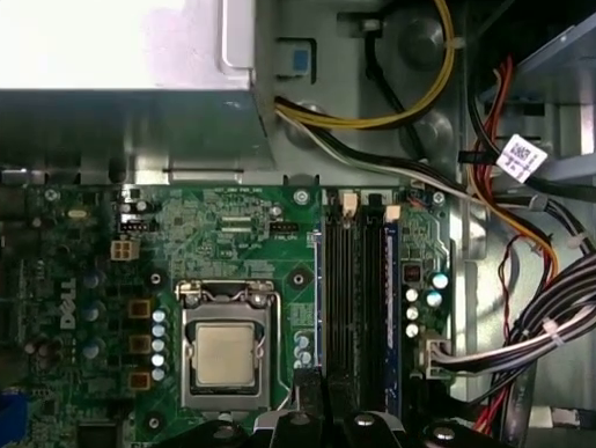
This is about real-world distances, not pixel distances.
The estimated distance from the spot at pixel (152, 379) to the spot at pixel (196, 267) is 6.1 centimetres.
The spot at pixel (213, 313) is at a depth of 23.6 centimetres.
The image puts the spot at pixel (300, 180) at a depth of 25.0 centimetres.
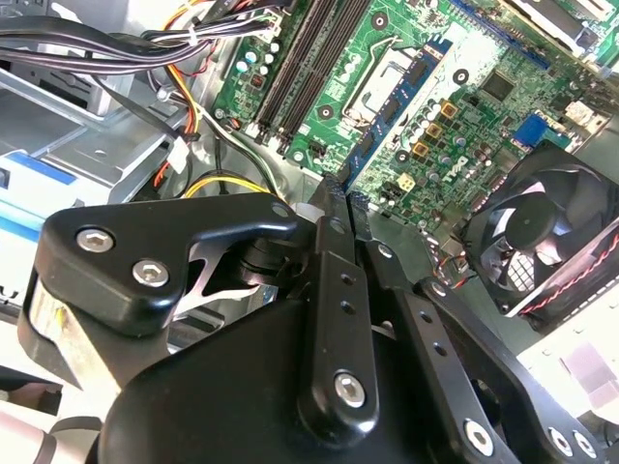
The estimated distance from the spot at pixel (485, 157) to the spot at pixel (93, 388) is 32.3 centimetres.
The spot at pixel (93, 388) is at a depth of 7.0 centimetres.
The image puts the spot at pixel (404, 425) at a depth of 7.0 centimetres.
